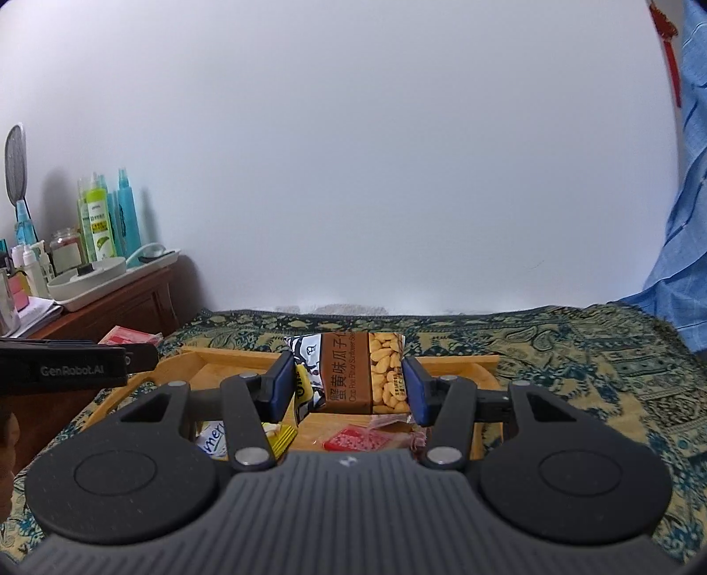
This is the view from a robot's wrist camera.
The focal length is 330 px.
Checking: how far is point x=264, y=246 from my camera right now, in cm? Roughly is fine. 58 cm.
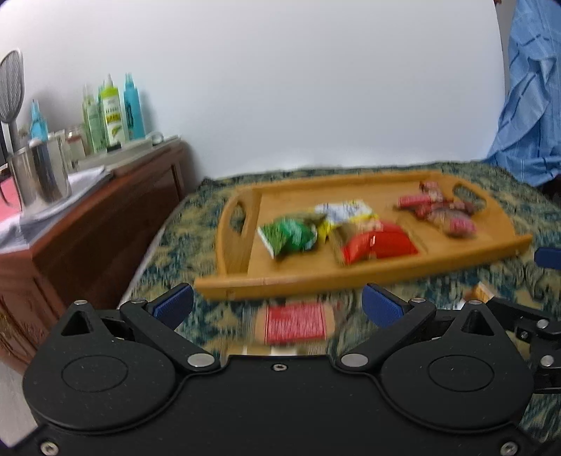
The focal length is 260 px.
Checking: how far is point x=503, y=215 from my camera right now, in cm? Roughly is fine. 24 cm.
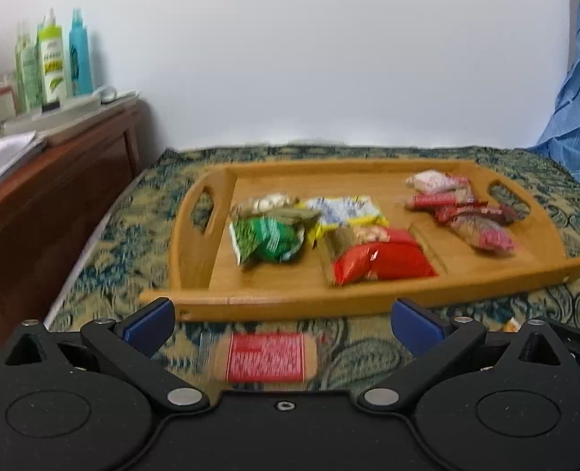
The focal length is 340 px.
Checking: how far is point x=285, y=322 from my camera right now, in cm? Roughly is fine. 23 cm.
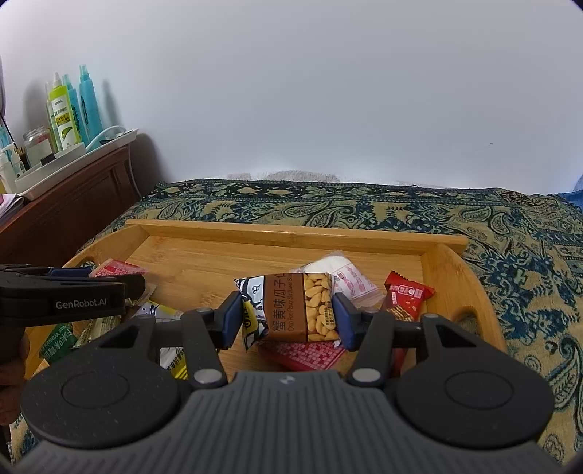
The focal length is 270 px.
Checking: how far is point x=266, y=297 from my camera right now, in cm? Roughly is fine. 14 cm.
